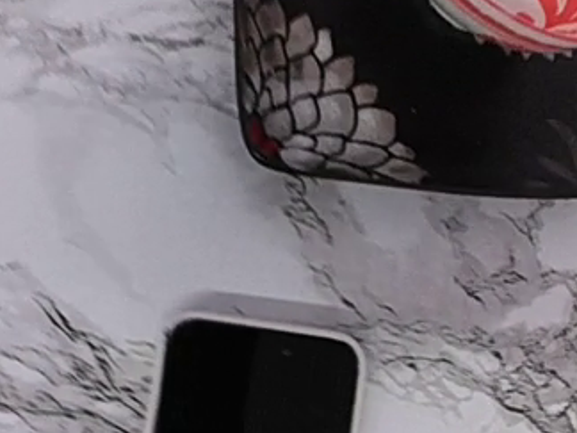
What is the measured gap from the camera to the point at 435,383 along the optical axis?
0.768 feet

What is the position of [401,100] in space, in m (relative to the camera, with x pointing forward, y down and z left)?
(0.245, -0.047, -0.046)

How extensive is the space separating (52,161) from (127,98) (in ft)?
0.123

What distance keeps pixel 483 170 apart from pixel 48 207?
168 millimetres

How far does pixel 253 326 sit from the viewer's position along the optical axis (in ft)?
0.695

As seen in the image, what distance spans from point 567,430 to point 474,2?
0.606 ft

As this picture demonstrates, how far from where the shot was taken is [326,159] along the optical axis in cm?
21.8

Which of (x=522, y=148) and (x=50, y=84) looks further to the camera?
(x=522, y=148)

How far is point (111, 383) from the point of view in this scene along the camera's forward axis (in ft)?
0.678

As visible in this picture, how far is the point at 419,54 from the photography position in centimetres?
25.4

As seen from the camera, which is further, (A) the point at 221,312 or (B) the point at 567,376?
(B) the point at 567,376

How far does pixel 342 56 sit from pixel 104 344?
0.475ft

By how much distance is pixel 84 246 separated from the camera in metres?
0.215

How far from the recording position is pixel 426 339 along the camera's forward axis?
23.7cm

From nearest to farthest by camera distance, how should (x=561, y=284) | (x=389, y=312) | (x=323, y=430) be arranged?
(x=323, y=430), (x=389, y=312), (x=561, y=284)

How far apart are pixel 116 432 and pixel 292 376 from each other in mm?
66

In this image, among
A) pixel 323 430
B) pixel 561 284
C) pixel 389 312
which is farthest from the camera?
pixel 561 284

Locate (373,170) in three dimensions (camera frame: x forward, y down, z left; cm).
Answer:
(22.1, -1.7, -3.0)

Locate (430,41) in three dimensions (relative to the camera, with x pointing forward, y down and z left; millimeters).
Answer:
(256, -76, -61)

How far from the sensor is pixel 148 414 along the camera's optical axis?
0.205 metres

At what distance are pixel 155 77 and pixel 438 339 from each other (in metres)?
0.153

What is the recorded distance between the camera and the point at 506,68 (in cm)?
26.2
